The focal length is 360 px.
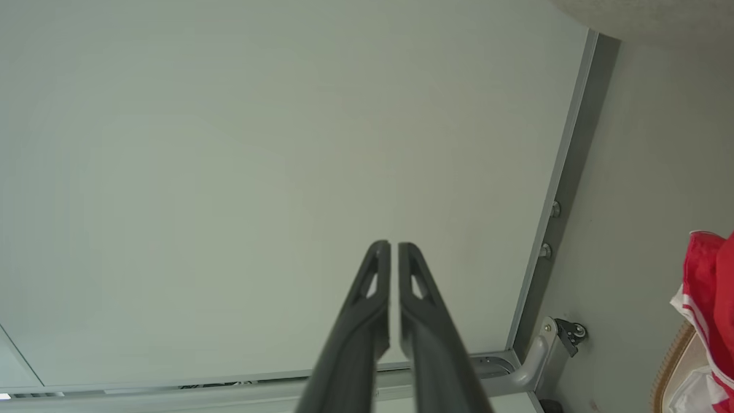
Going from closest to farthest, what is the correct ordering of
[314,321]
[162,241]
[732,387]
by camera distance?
[732,387] < [162,241] < [314,321]

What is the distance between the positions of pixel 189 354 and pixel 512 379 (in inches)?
29.49

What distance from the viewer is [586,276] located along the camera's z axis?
706 mm

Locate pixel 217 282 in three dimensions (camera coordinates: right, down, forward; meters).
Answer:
(-0.309, 0.157, 0.743)

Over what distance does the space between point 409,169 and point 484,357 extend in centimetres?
57.5

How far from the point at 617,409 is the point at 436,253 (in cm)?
44.5

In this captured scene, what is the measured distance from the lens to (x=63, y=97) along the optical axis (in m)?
0.57

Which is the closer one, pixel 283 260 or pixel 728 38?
pixel 728 38

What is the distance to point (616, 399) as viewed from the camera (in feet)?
2.04

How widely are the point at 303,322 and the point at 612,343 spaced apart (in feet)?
2.09

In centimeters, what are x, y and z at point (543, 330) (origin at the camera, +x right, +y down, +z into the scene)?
(38.1, 26.7, 73.8)

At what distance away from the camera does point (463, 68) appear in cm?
59.5

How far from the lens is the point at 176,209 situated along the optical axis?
0.66 metres

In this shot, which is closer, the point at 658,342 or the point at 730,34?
the point at 730,34

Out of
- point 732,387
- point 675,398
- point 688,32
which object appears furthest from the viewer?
point 675,398

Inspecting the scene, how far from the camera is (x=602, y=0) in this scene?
238mm

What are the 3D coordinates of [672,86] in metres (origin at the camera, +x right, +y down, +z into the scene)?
(0.453, -0.179, 0.504)

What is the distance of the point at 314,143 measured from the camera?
2.089ft

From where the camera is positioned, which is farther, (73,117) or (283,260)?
(283,260)

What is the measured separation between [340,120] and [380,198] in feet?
0.55

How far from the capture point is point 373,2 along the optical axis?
0.55 metres

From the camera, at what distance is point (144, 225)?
672mm

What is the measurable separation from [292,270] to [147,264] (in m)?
0.28
